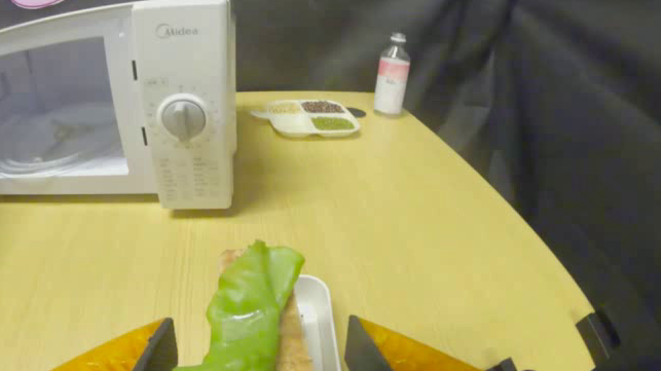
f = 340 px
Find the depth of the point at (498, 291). 0.317 m, roughly.
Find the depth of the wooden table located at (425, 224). 0.400 m, roughly.
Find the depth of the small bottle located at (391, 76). 0.607 m, roughly.
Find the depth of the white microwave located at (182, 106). 0.260 m, roughly.
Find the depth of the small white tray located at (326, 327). 0.236 m, roughly.
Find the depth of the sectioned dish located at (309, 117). 0.579 m, roughly.
